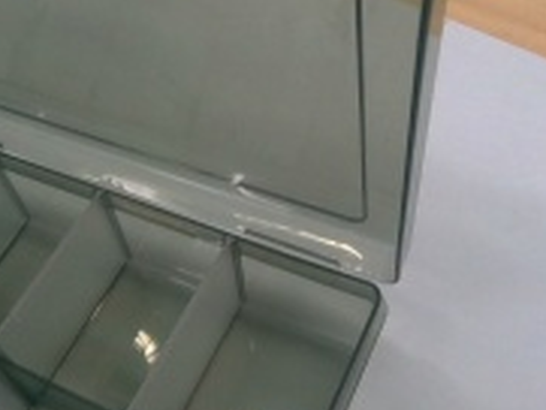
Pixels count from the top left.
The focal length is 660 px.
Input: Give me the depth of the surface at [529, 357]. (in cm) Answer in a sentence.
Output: Judging by eye, the surface at [529, 357] is 21.9 centimeters from the camera.
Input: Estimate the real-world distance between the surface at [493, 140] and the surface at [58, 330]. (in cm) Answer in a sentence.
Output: Between the surface at [493, 140] and the surface at [58, 330], the distance is 18.7 centimeters.
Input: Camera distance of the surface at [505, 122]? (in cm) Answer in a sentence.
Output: In this image, the depth of the surface at [505, 122] is roughly 28.4 centimeters.
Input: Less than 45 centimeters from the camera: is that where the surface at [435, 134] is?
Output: Yes
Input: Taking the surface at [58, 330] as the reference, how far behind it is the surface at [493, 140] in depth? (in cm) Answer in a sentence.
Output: How much farther the surface at [493, 140] is than the surface at [58, 330] from the camera: 5.9 centimeters.
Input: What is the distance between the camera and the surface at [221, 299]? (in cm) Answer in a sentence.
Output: The z-distance from the camera to the surface at [221, 299] is 21.4 centimeters.
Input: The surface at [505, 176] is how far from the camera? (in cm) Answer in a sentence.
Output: Along the camera's viewing axis, the surface at [505, 176] is 26.6 centimeters out.
